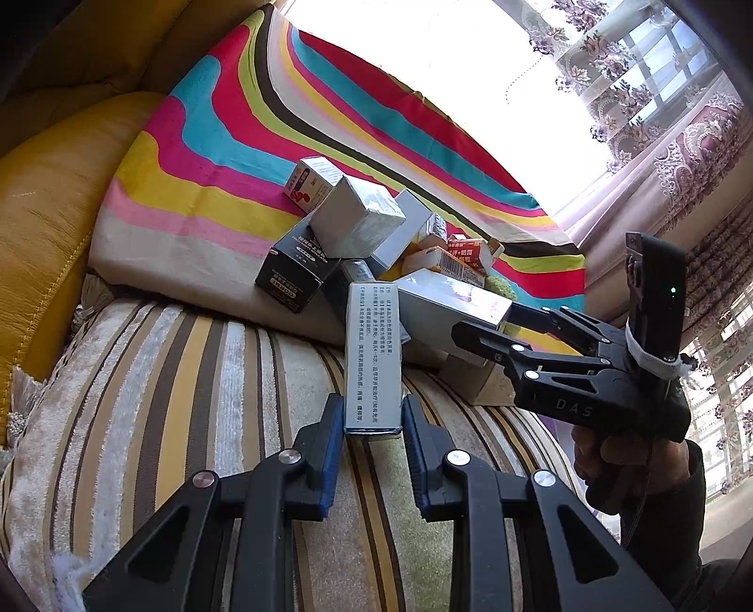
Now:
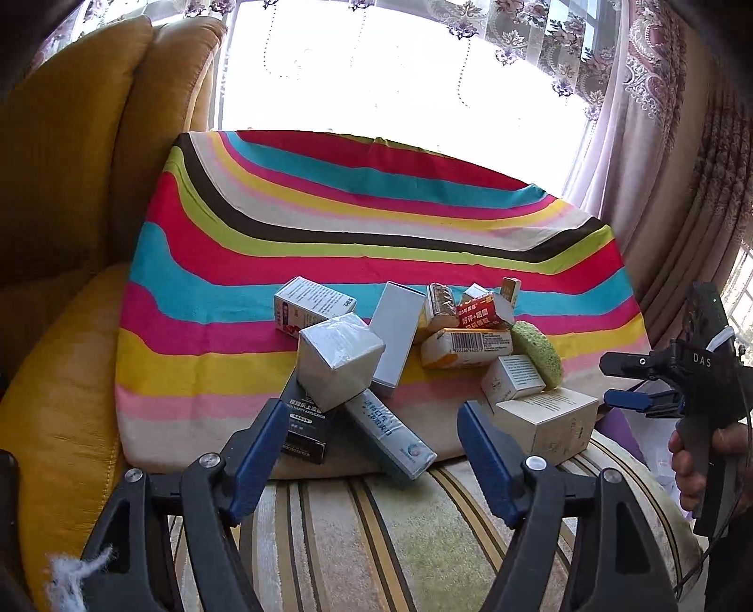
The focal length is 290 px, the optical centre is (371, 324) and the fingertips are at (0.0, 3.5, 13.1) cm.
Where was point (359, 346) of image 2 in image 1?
[389, 208]
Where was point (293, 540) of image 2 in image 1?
[263, 371]
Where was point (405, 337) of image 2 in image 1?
[406, 237]
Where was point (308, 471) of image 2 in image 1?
[281, 318]
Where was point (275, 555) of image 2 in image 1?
[241, 381]
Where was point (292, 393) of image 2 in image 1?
[301, 232]
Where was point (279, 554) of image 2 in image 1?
[245, 381]
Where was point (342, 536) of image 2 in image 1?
[313, 382]
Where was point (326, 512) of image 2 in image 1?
[297, 358]
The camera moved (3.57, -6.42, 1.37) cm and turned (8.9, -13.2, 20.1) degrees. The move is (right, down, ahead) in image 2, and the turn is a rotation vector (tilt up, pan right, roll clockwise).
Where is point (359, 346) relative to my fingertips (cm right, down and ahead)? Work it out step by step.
Same point in image 1: (389, 208)
Lens distortion: small
With the camera's turn undone = (389, 208) rotated by (-8.9, 13.2, -20.1) degrees = (421, 244)
Parallax in y = 244 - 346 = -102 px
Pixels from centre = 244 - 324 = -80 px
Depth = (focal length * move down - pixels from centre * move ahead) / parallax = (290 * (-6.42) - (-80) * 1.37) / (-102) = (-1861.8 - (-109.6)) / (-102) = -1752.2 / (-102) = 17.2 cm
Right of the camera = (x - centre x) * depth / focal length = (359 - 371) * 17.2 / 290 = -0.7 cm
Down from the camera = (y - centre y) * depth / focal length = (346 - 324) * 17.2 / 290 = 1.3 cm
From the fingertips = (right, down, depth) - fingertips = (-0.7, 1.3, 17.2) - (0.0, 3.5, 13.1) = (-0.7, -2.2, 4.1) cm
Between the fingers? no
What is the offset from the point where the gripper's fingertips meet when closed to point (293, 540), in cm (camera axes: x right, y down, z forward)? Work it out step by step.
Same point in image 1: (263, 371)
Lens distortion: too large to triangulate
Depth: about 12.7 cm
Right of the camera: about -4.4 cm
Down from the camera: about 12.3 cm
From the fingertips = (right, down, depth) - fingertips = (-4.4, 12.3, 12.7) - (0.0, 3.5, 13.1) = (-4.4, 8.8, -0.4) cm
Between the fingers? no
